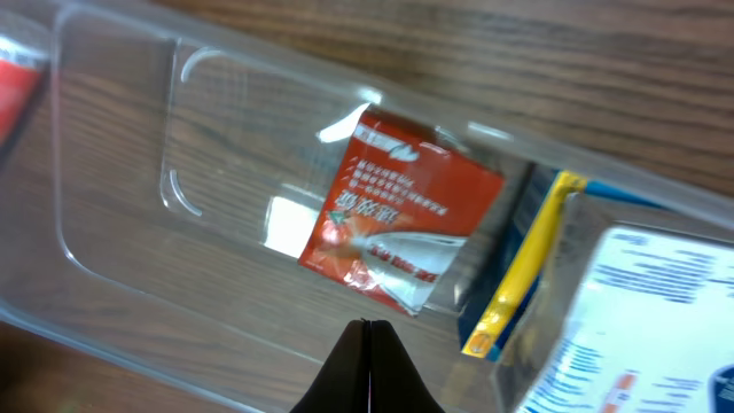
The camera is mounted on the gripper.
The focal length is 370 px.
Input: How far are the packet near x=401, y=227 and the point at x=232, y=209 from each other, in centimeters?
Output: I'd say 11.2 centimeters.
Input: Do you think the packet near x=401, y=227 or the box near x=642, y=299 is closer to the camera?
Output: The closer one is the box.
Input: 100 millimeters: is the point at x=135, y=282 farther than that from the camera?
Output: yes
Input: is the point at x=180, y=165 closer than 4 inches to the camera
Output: no
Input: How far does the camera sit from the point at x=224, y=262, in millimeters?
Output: Approximately 246 millimeters.
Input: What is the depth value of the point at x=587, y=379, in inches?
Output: Looks like 5.8 inches.
